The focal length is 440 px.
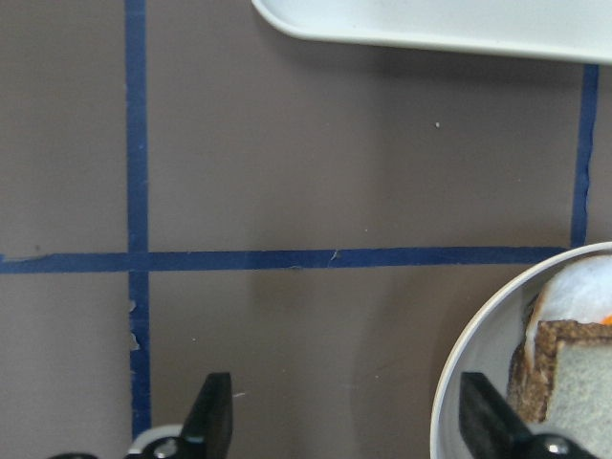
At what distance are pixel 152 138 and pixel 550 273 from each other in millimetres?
199

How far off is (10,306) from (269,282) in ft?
0.389

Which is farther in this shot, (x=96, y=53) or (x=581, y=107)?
(x=581, y=107)

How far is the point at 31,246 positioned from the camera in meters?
0.201

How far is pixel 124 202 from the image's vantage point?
0.668 ft

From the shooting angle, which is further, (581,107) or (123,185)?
(581,107)

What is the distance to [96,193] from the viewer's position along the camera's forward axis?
0.202m

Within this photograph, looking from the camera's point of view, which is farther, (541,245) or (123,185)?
(541,245)

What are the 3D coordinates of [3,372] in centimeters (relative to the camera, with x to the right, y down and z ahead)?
(-14.3, 6.6, 20.6)

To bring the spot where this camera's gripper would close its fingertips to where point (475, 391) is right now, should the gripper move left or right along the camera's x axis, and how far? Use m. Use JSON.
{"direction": "right", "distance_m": 0.038}

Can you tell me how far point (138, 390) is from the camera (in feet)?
0.704

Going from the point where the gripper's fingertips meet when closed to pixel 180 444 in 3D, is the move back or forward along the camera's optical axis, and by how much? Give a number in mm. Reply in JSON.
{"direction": "back", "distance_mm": 53}

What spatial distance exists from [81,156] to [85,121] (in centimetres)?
1.5

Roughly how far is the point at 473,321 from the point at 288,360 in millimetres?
93

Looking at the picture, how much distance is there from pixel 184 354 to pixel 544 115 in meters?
0.214

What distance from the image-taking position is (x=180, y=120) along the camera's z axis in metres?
0.202

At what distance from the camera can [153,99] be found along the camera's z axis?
20.0cm

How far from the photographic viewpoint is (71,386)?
0.691 ft

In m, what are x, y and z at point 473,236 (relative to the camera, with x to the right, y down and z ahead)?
(0.083, 0.003, 0.224)

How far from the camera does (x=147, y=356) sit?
0.213 metres

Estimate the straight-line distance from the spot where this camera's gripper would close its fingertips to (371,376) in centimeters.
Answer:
7.1

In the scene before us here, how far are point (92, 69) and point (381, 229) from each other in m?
0.151

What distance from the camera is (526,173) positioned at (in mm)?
224

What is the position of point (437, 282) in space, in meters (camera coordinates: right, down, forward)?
(0.065, 0.026, 0.225)

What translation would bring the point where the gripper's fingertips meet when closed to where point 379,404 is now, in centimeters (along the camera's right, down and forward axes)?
(2.4, 3.2, 6.9)
